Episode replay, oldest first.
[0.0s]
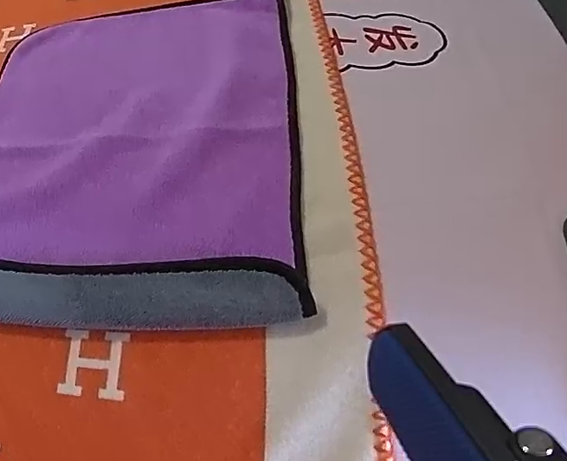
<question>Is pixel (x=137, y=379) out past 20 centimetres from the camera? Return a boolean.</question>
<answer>true</answer>
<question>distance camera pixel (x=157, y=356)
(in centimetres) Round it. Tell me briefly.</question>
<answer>32 centimetres from the camera.</answer>
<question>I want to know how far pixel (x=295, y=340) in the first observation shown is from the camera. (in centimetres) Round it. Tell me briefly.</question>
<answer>Estimated at 32 centimetres.</answer>
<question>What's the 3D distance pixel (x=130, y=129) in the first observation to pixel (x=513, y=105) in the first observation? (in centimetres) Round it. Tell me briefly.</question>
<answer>Around 33 centimetres, point to point.</answer>
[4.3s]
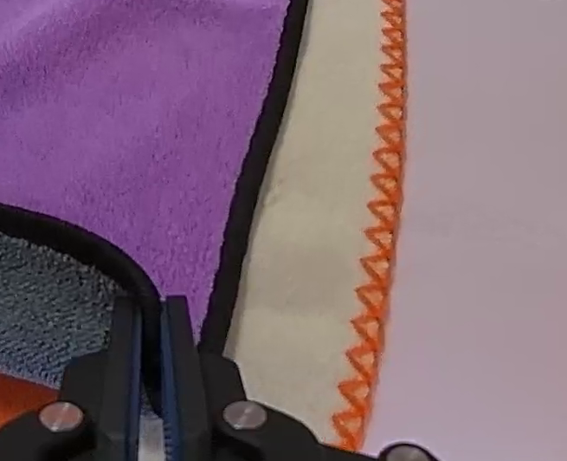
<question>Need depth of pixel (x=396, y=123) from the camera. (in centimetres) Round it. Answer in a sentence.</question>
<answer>Its depth is about 19 centimetres.</answer>
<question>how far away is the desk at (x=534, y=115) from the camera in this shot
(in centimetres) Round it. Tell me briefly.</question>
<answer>21 centimetres, roughly.</answer>
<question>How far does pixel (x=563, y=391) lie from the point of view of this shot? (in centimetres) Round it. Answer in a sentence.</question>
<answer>That's 17 centimetres.</answer>
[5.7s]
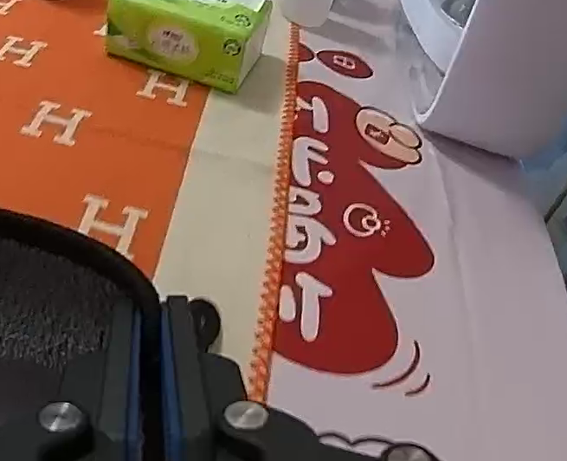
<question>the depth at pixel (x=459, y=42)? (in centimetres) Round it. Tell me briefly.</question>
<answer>Close to 42 centimetres.</answer>
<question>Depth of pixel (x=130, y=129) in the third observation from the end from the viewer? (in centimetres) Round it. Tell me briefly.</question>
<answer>Close to 41 centimetres.</answer>
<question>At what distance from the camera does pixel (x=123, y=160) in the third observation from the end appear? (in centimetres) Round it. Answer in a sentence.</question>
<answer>It's about 39 centimetres away.</answer>
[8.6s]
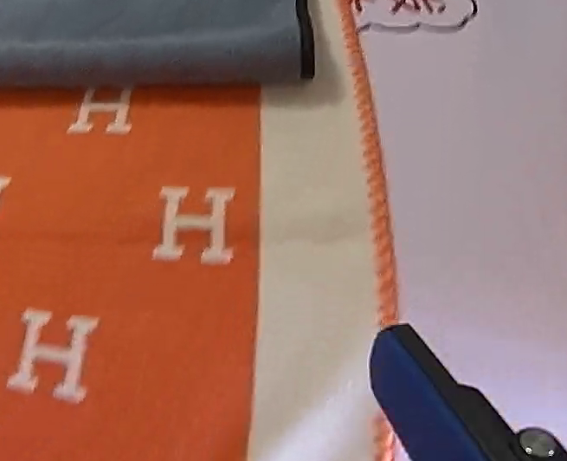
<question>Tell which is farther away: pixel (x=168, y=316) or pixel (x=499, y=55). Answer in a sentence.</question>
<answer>Pixel (x=499, y=55) is the farther one.</answer>
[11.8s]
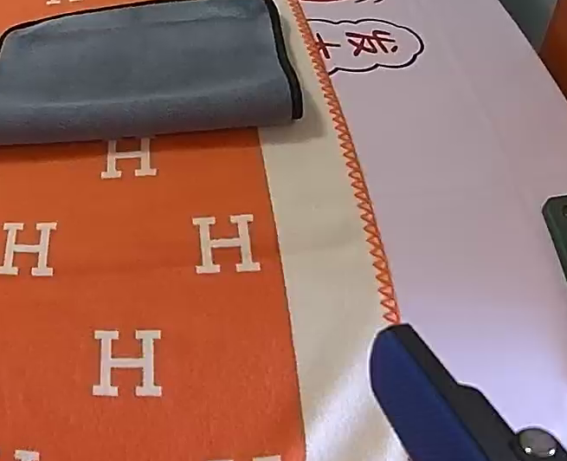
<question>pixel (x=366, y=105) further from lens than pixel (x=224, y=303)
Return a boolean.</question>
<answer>true</answer>
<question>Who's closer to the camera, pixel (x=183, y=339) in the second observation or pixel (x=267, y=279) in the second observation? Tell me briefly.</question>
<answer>Going with pixel (x=183, y=339) in the second observation.</answer>
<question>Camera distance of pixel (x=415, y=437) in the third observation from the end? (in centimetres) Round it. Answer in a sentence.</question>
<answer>Pixel (x=415, y=437) in the third observation from the end sits about 29 centimetres away.</answer>
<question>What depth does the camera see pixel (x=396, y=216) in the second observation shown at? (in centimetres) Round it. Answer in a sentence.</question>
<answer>The depth is 18 centimetres.</answer>
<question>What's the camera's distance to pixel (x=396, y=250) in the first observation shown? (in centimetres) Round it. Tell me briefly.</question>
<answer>35 centimetres from the camera.</answer>
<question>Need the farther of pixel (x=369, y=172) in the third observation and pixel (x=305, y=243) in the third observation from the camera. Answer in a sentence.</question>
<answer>That would be pixel (x=369, y=172) in the third observation.</answer>
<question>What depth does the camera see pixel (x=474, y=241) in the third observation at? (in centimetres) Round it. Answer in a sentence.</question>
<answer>I'd estimate 42 centimetres.</answer>
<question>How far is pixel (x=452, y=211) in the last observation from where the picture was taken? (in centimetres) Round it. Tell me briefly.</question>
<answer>Maybe 40 centimetres.</answer>
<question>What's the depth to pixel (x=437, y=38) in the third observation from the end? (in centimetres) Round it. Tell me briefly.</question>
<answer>45 centimetres.</answer>
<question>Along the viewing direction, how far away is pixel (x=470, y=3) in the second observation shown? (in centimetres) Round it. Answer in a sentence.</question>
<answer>The camera is 23 centimetres from pixel (x=470, y=3) in the second observation shown.</answer>
